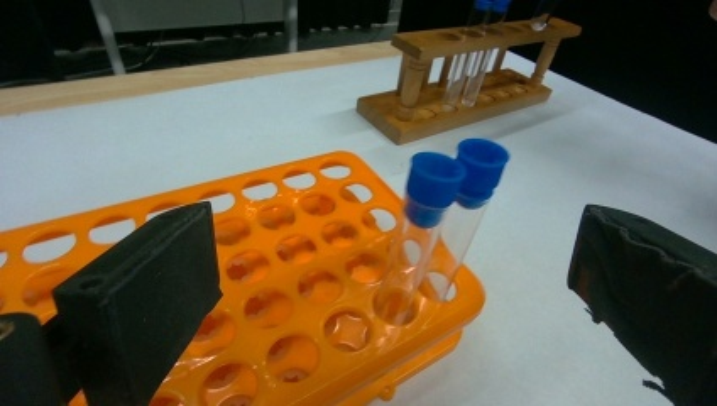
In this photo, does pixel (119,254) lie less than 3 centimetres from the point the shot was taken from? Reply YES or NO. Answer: NO.
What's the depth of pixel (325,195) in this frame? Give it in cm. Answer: 19.4 centimetres.
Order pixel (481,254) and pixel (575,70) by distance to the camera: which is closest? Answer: Pixel (481,254).
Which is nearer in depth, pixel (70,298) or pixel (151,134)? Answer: Pixel (70,298).
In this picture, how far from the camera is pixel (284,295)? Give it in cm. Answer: 14.7 centimetres.
